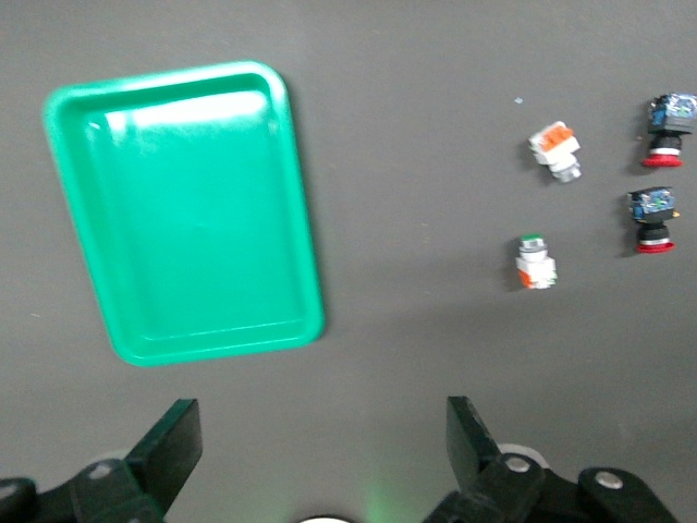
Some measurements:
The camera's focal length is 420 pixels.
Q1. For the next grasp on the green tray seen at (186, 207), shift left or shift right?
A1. left

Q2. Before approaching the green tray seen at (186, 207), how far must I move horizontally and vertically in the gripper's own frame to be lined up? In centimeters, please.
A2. 18.8 left, 10.2 up

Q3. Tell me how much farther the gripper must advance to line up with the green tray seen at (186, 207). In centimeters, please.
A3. 35.0

